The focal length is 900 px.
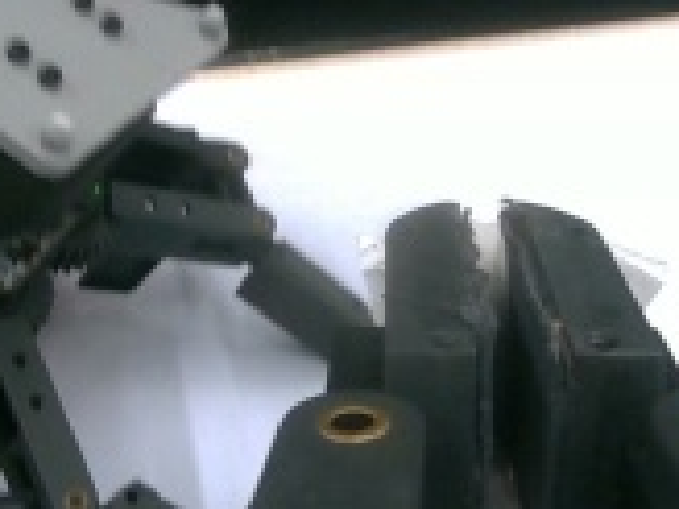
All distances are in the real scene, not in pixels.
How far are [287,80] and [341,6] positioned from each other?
988 mm

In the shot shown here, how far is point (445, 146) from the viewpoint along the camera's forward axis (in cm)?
35.3

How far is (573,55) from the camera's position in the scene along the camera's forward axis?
0.400m

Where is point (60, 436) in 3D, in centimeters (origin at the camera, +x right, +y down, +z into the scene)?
(-6.0, 3.9, 20.1)

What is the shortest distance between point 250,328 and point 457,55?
0.582 ft

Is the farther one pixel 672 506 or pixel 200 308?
pixel 200 308

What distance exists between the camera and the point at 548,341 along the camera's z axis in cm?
8.0

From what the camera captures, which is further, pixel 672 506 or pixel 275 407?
pixel 275 407

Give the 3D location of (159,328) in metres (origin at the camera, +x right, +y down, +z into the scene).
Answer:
(-0.055, 0.023, 0.287)

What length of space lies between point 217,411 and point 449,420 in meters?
0.192

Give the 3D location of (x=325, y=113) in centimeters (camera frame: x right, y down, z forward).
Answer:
(-0.5, -5.8, 36.6)

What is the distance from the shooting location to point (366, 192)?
33.3 cm

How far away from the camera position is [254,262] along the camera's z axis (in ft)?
0.865

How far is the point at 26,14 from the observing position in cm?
17.1

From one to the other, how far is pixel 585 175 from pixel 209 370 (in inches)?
6.41

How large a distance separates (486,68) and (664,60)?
0.085 meters

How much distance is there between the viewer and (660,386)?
0.250 ft

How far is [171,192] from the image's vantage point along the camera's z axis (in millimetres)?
245

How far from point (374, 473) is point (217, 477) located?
0.633 ft

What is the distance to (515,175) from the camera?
341mm
